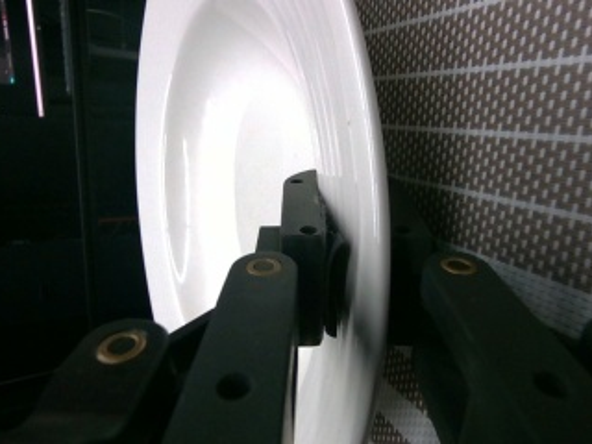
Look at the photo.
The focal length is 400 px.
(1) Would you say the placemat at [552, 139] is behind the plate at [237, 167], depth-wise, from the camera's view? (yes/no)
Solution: no
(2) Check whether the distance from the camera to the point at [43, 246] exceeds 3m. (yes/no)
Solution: no
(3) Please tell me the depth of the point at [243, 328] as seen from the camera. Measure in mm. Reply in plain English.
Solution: The point at [243, 328] is at a depth of 62mm.
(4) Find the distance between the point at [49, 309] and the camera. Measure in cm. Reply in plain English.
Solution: The point at [49, 309] lies at roughly 155cm from the camera.
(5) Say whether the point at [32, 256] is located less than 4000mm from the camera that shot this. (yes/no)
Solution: yes
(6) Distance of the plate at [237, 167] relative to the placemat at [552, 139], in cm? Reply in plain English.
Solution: The segment joining the placemat at [552, 139] and the plate at [237, 167] has a length of 16cm.
